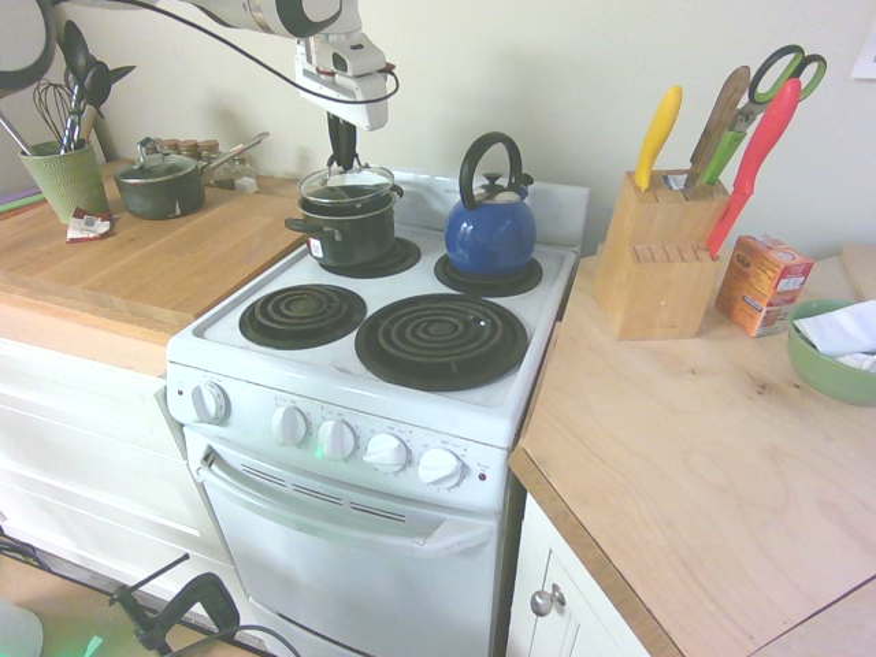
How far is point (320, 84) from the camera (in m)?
0.817
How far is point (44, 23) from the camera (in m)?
0.365
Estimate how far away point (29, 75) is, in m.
0.368
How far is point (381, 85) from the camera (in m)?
0.756
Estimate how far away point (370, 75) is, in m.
0.748
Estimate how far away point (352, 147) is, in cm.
87.1
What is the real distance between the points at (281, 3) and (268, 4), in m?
0.018
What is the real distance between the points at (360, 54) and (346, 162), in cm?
18.8
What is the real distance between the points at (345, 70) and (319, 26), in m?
0.071
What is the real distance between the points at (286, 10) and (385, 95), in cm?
17.5
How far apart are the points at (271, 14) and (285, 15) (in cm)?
1.9
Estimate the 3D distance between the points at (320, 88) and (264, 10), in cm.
18.4
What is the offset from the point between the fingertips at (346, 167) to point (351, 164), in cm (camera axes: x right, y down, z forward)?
0.8, -0.2, -0.9
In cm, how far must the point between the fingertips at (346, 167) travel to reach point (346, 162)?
2.0
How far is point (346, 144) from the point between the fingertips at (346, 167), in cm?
5.2
